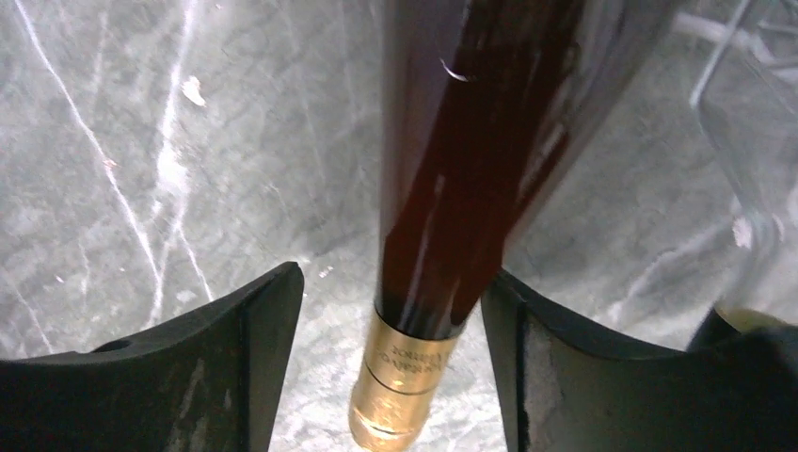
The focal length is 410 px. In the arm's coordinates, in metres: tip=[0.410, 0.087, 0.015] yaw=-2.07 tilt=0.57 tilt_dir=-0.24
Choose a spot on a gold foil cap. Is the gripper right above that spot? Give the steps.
Gold foil cap: pixel (403, 366)
Going straight down, the gripper lands at: (390, 275)
Error right in the picture ≈ 0.009 m
Error up in the picture ≈ -0.015 m
Picture right, in the arm's axes = (cos(yaw), sin(yaw)) = (cos(-2.07), sin(-2.07)) = (-0.479, -0.878)
Picture up, in the arm's axes = (-sin(yaw), cos(yaw)) = (0.878, -0.479)
Move = error right × picture right + error up × picture up = 0.009 × (-0.479, -0.878) + (-0.015) × (0.878, -0.479) = (-0.017, -0.001) m
Goal = tip + move = (0.410, 0.087) + (-0.017, -0.001) = (0.393, 0.086) m
Distance to move = √((-0.017)² + (-0.001)²) = 0.017 m
Lined up (within 0.02 m)? 0.017 < 0.02, so yes
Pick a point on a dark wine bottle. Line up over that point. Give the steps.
Dark wine bottle: pixel (511, 70)
Going straight down, the gripper lands at: (390, 275)
Error right in the picture ≈ 0.036 m
Error up in the picture ≈ 0.069 m
Picture right, in the arm's axes = (cos(yaw), sin(yaw)) = (cos(-2.07), sin(-2.07)) = (-0.479, -0.878)
Picture up, in the arm's axes = (-sin(yaw), cos(yaw)) = (0.878, -0.479)
Move = error right × picture right + error up × picture up = 0.036 × (-0.479, -0.878) + 0.069 × (0.878, -0.479) = (0.043, -0.065) m
Goal = tip + move = (0.410, 0.087) + (0.043, -0.065) = (0.453, 0.022) m
Distance to move = √(0.043² + (-0.065)²) = 0.078 m
Lined up to begin with (within 0.02 m)? 0.078 ≥ 0.02, so no
